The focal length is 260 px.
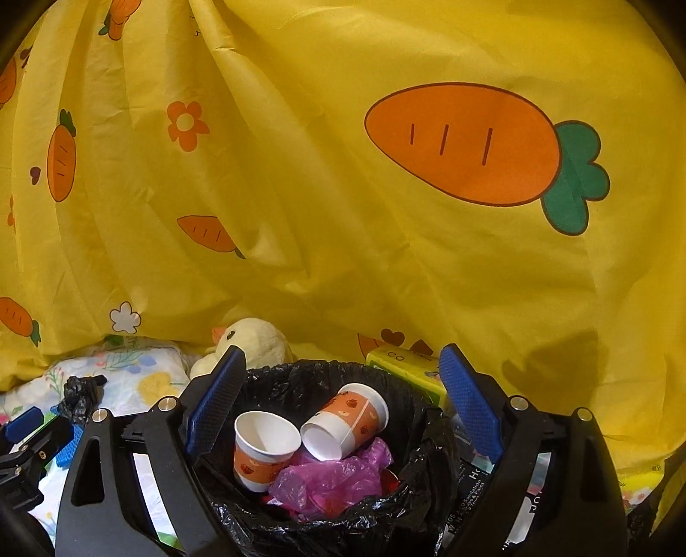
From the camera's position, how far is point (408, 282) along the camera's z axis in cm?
27.4

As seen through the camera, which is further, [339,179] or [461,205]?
[339,179]

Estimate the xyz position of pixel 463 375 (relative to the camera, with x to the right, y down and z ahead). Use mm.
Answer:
(47, 37, 90)

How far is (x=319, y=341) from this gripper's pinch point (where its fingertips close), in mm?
411

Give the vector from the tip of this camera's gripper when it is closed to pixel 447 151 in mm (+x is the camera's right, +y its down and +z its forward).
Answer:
(65, -117, 12)

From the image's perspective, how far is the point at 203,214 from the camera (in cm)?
42.2

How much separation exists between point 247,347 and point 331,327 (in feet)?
0.557

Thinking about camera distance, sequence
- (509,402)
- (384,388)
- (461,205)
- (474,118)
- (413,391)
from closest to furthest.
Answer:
(509,402)
(474,118)
(461,205)
(413,391)
(384,388)

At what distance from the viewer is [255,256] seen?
1.349ft

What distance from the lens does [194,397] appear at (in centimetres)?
7.5

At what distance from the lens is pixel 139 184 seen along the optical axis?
0.373 meters

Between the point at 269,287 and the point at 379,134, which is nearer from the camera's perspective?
the point at 379,134

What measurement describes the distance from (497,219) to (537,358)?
0.133 m

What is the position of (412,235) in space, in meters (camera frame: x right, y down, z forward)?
(0.071, -0.045, 0.254)

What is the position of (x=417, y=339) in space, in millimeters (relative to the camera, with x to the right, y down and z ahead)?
(107, 83, 355)

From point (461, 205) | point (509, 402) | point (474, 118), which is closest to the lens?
point (509, 402)

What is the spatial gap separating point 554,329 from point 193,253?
56.6 cm

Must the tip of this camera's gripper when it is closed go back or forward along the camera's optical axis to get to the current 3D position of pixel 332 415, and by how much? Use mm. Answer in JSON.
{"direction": "forward", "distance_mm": 111}

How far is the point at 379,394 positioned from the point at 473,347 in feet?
0.386

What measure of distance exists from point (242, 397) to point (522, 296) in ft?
0.979

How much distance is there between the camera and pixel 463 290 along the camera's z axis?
23.0cm

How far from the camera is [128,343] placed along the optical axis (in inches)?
15.74

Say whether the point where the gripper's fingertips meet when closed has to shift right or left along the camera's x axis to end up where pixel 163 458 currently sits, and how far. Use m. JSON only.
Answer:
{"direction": "left", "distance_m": 0.048}

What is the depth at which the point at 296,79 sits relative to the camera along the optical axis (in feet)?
0.631

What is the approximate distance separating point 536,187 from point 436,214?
8.6 centimetres

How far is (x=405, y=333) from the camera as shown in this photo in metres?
0.362
